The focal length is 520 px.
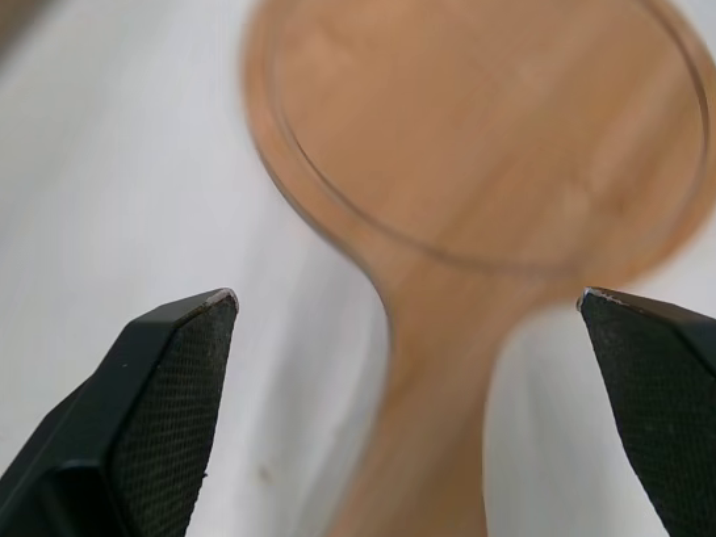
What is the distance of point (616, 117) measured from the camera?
0.622 ft

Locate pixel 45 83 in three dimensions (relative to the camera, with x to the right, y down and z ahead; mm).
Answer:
(-112, -67, 184)

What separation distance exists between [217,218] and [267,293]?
0.103 ft

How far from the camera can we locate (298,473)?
0.145 meters

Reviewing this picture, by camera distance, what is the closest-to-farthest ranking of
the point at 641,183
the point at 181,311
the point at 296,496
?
the point at 181,311
the point at 296,496
the point at 641,183

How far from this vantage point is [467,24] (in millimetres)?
203

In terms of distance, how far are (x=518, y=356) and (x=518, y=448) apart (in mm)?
26

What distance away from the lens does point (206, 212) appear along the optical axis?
17.2cm

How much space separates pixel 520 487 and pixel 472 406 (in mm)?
25

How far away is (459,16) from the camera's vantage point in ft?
0.671

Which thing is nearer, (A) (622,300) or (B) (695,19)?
(A) (622,300)

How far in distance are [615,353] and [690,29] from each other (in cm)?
18.9

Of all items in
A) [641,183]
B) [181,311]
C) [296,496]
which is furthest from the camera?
[641,183]

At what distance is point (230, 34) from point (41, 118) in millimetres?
74

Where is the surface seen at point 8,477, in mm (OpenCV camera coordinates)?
(-39, 23, 58)

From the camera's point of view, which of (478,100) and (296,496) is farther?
(478,100)

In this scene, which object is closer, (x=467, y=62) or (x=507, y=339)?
(x=507, y=339)

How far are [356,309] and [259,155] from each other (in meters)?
0.065

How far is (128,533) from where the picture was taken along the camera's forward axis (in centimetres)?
6.1

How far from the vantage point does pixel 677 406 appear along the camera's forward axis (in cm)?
7.2

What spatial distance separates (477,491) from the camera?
141 mm

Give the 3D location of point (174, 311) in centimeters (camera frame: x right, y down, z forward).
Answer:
(-3.0, 0.7, 8.4)

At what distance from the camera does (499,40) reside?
201 millimetres
